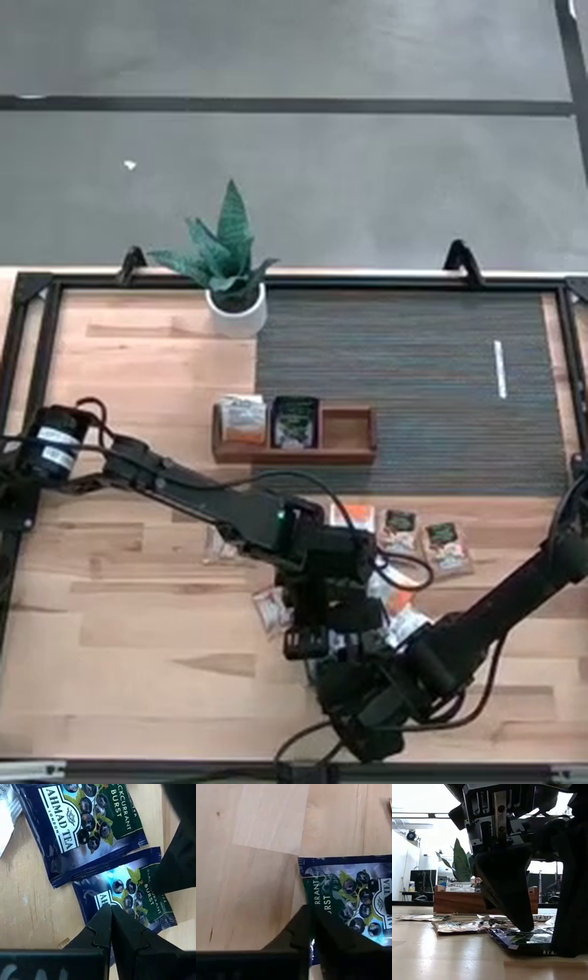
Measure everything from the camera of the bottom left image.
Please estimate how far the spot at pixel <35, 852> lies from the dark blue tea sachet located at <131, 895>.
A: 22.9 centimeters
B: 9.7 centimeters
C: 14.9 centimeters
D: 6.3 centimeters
D: 6.3 centimeters
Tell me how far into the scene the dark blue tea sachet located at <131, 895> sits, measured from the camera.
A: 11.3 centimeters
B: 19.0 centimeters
A: 11.3 centimeters
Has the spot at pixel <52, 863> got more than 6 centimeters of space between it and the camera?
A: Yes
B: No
A: Yes
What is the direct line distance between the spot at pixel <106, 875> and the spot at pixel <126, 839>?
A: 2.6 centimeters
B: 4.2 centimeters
A: 2.6 centimeters
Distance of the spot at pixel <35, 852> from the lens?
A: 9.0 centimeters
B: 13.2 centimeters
A: 9.0 centimeters
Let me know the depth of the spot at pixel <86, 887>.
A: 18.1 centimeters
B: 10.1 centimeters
B: 10.1 centimeters
